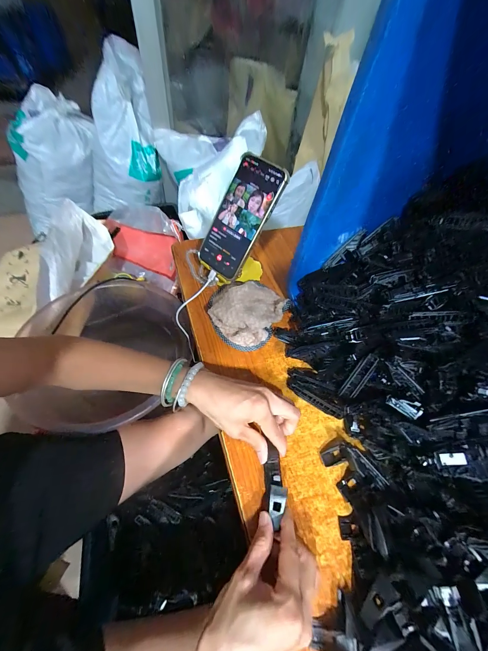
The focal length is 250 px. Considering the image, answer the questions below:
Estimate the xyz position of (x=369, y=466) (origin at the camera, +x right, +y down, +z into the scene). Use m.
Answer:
(0.143, 0.161, 0.283)

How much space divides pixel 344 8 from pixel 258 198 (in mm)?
1338

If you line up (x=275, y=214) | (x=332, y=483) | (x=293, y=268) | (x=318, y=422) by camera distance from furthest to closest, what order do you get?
(x=275, y=214) > (x=293, y=268) > (x=318, y=422) > (x=332, y=483)

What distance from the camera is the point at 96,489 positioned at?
41.0cm

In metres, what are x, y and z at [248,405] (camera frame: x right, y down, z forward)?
(0.005, 0.086, 0.268)

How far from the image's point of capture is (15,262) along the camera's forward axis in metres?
0.72

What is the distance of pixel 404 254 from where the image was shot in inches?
14.00

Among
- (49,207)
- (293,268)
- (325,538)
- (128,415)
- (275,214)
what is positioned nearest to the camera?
(325,538)

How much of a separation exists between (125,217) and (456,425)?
1.05m

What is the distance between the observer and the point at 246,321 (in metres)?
0.35

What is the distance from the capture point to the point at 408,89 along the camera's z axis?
232 millimetres

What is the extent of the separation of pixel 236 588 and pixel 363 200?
43.1 centimetres

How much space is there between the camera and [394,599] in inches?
8.55

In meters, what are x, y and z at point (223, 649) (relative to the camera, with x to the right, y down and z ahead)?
(-0.015, 0.230, 0.177)

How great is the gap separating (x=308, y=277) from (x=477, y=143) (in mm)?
255

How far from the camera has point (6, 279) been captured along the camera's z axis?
2.368 feet

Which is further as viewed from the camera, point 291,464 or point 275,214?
point 275,214

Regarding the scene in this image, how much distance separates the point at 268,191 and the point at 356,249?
158 millimetres

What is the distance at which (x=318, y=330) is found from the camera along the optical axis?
14.05 inches

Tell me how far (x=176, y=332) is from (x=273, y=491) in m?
0.53

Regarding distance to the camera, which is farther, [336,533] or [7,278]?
[7,278]

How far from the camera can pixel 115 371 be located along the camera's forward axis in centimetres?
30.2

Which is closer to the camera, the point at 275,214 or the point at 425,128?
the point at 425,128
